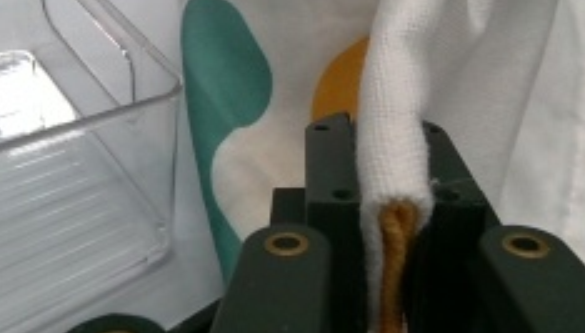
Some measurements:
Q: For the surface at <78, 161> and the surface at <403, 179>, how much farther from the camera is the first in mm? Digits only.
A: 159
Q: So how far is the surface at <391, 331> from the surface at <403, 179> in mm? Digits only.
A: 26
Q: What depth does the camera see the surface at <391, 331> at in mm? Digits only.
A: 88
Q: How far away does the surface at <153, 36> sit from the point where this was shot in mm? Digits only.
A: 321
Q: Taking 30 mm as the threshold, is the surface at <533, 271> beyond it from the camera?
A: yep
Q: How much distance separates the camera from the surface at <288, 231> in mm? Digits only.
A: 78
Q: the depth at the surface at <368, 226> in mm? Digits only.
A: 81
